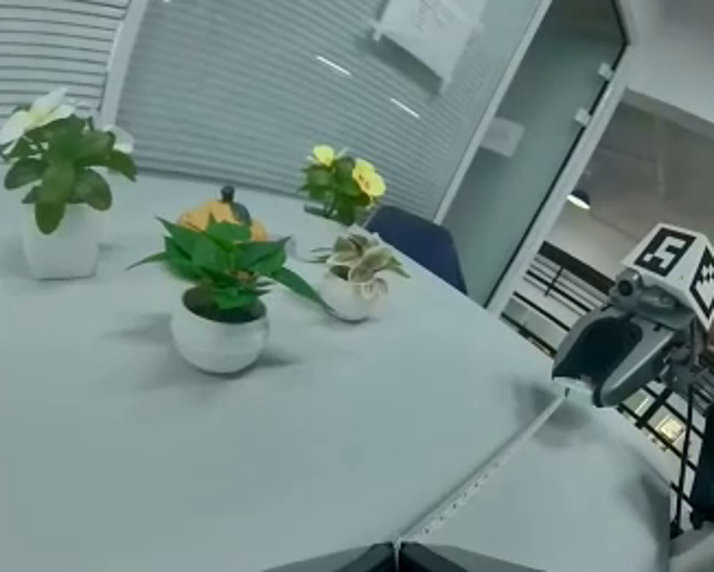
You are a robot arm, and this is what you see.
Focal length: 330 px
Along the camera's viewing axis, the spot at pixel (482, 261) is 211.6 cm out.
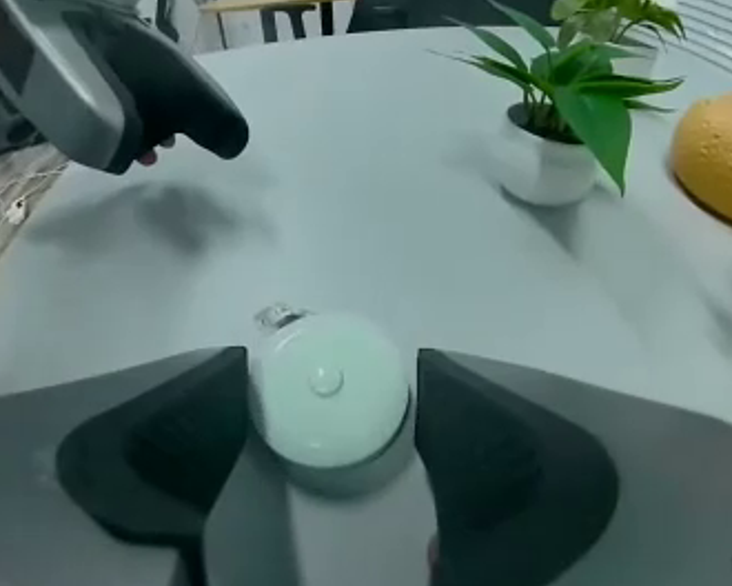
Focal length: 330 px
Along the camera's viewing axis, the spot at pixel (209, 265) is 15.4 cm out.
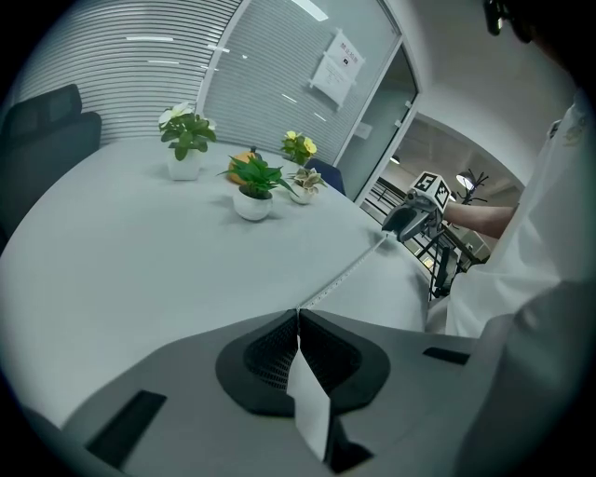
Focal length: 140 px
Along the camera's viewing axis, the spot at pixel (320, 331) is 7.9 cm out.
